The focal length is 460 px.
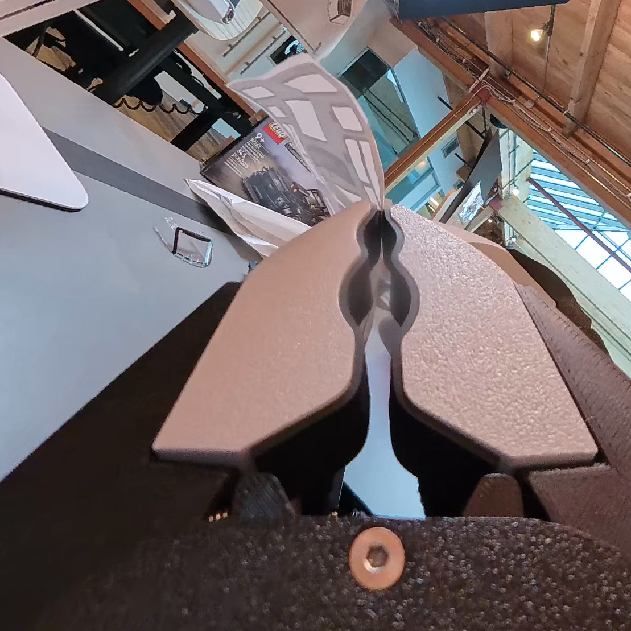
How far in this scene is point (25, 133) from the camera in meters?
0.328

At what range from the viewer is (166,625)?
52 mm

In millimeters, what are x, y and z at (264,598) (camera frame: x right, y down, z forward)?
(-4, 27, 52)

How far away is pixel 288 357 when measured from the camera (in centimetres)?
8.1

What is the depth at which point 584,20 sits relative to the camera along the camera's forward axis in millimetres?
3460

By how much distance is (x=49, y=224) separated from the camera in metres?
0.283

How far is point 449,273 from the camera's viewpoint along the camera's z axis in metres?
0.095

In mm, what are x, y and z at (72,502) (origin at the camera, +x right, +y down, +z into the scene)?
(-29, 22, 67)

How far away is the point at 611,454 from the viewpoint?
62 millimetres

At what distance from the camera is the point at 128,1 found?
1492 millimetres
